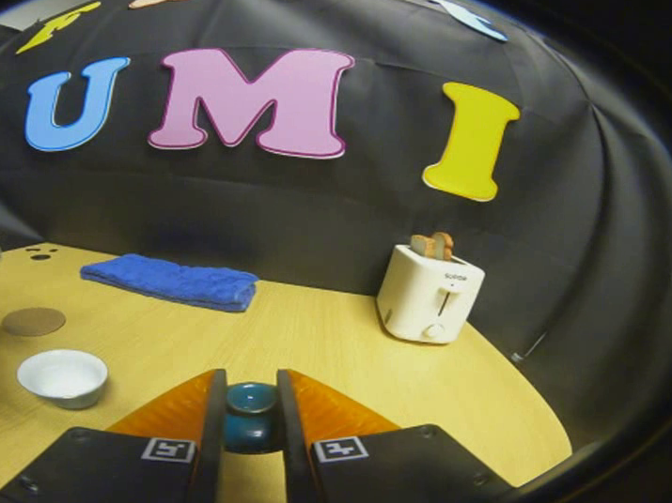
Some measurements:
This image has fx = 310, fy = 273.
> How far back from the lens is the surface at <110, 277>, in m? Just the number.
0.458
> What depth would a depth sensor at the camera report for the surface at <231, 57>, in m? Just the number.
0.478
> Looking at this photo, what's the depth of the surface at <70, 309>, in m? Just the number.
0.324
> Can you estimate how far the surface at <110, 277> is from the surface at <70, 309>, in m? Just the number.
0.145
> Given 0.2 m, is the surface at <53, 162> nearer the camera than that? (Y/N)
N
